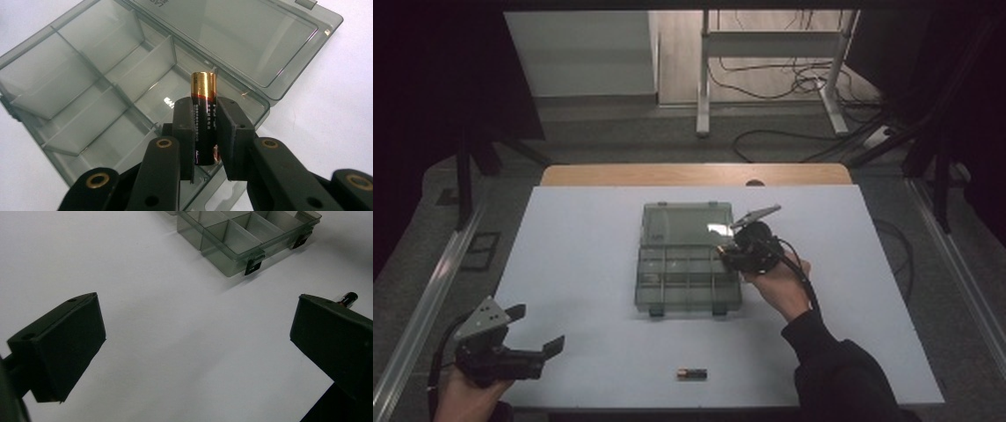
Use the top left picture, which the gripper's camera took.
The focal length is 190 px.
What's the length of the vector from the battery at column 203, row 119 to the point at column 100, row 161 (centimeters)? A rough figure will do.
12 centimeters
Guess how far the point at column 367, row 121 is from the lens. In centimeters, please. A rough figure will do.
16 centimeters
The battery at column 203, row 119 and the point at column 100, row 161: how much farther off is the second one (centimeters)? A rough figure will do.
7 centimeters
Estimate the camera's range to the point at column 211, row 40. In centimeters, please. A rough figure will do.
20 centimeters
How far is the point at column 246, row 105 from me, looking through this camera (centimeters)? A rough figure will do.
17 centimeters
